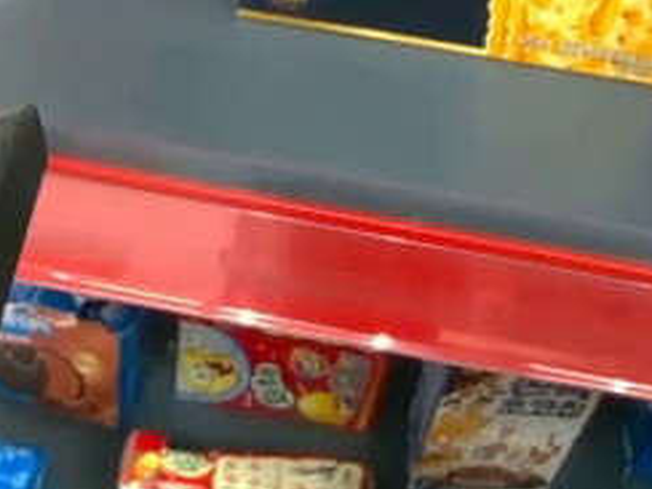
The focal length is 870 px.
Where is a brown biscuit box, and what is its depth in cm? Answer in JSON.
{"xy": [495, 423], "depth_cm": 57.5}
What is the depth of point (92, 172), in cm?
24.3
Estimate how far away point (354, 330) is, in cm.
25.6
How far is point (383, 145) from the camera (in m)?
0.262
